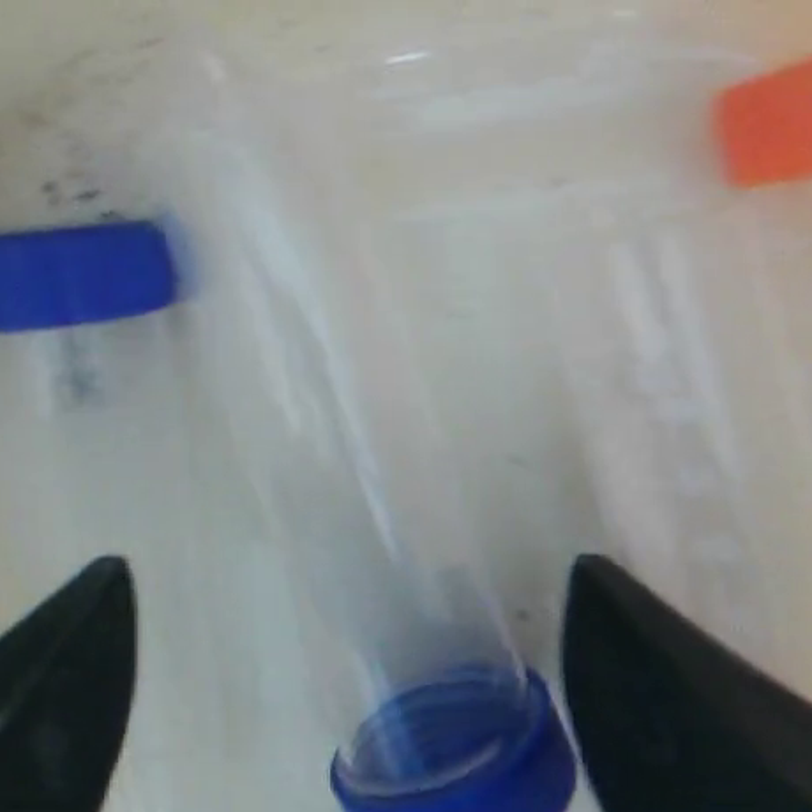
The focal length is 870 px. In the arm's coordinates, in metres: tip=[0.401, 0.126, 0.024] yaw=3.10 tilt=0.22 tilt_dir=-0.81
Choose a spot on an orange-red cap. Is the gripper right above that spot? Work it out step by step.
Orange-red cap: at (770, 142)
Going straight down, the gripper lands at: (368, 581)
Error right in the picture ~ 0.050 m
Error up in the picture ~ 0.064 m
Picture right, in the arm's axes = (cos(yaw), sin(yaw)) = (cos(3.10), sin(3.10)) = (-0.999, 0.042)
Picture up, in the arm's axes = (-sin(yaw), cos(yaw)) = (-0.042, -0.999)
Move = error right * picture right + error up * picture up = 0.050 * (-0.999, 0.042) + 0.064 * (-0.042, -0.999) = (-0.053, -0.062) m
Goal = tip + move = (0.401, 0.126) + (-0.053, -0.062) = (0.348, 0.064) m
Distance to move = sqrt((-0.053)**2 + (-0.062)**2) = 0.082 m
Lined up (within 0.02 m)? 0.082 >= 0.02, so no
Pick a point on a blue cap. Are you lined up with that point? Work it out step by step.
Blue cap: at (103, 272)
Going straight down, the gripper lands at: (368, 581)
Error right in the picture ~ -0.037 m
Error up in the picture ~ 0.046 m
Picture right, in the arm's axes = (cos(yaw), sin(yaw)) = (cos(3.10), sin(3.10)) = (-0.999, 0.042)
Picture up, in the arm's axes = (-sin(yaw), cos(yaw)) = (-0.042, -0.999)
Move = error right * picture right + error up * picture up = -0.037 * (-0.999, 0.042) + 0.046 * (-0.042, -0.999) = (0.035, -0.048) m
Goal = tip + move = (0.401, 0.126) + (0.035, -0.048) = (0.436, 0.078) m
Distance to move = sqrt(0.035**2 + (-0.048)**2) = 0.059 m
Lined up (within 0.02 m)? 0.059 >= 0.02, so no
